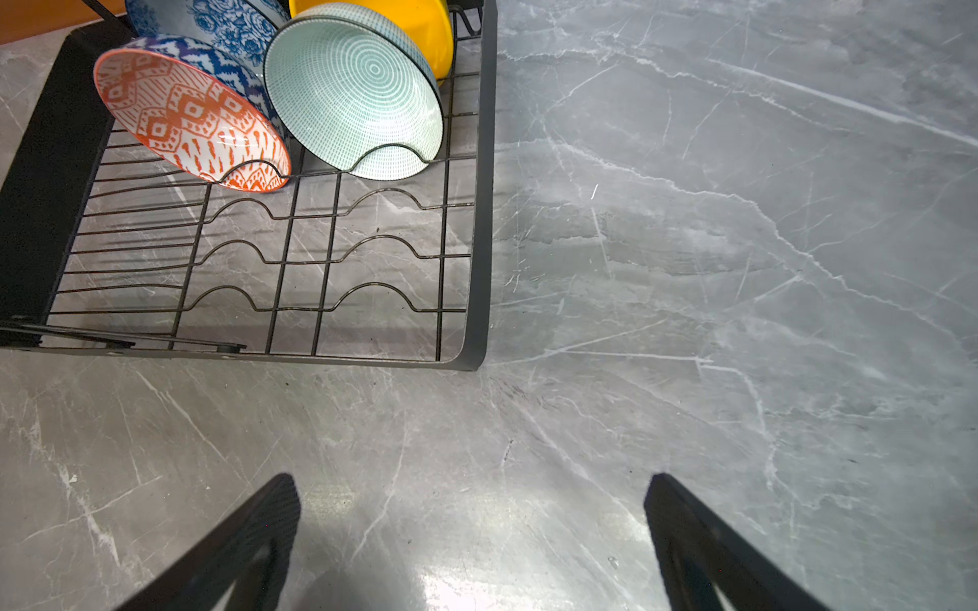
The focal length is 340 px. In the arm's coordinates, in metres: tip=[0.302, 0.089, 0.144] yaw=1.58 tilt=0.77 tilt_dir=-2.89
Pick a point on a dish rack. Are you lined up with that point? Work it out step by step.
Dish rack: at (158, 264)
Where the gripper would land if lowered straight down: (520, 438)
Gap right in the image ≈ -0.335 m
Gap up in the image ≈ 0.139 m
Image right, in the arm's axes = (cos(yaw), sin(yaw)) = (cos(1.58), sin(1.58)) = (-0.009, 1.000)
Image up, in the arm's axes = (-sin(yaw), cos(yaw)) = (-1.000, -0.009)
Move = gap right · image right + gap up · image up = -0.335 · (-0.009, 1.000) + 0.139 · (-1.000, -0.009) = (-0.136, -0.336) m
Goal = tip + move = (0.302, 0.089) + (-0.136, -0.336) = (0.166, -0.247) m
Distance to move = √((-0.136)² + (-0.336)²) = 0.362 m
Lined up (within 0.02 m)? 0.362 ≥ 0.02, so no
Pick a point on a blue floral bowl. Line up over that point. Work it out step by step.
Blue floral bowl: at (236, 26)
Where the gripper would land if lowered straight down: (520, 438)
Gap right in the image ≈ -0.227 m
Gap up in the image ≈ 0.314 m
Image right, in the arm's axes = (cos(yaw), sin(yaw)) = (cos(1.58), sin(1.58)) = (-0.009, 1.000)
Image up, in the arm's axes = (-sin(yaw), cos(yaw)) = (-1.000, -0.009)
Move = gap right · image right + gap up · image up = -0.227 · (-0.009, 1.000) + 0.314 · (-1.000, -0.009) = (-0.312, -0.230) m
Goal = tip + move = (0.302, 0.089) + (-0.312, -0.230) = (-0.010, -0.141) m
Distance to move = √((-0.312)² + (-0.230)²) = 0.388 m
Lined up already (within 0.02 m)? 0.388 ≥ 0.02, so no
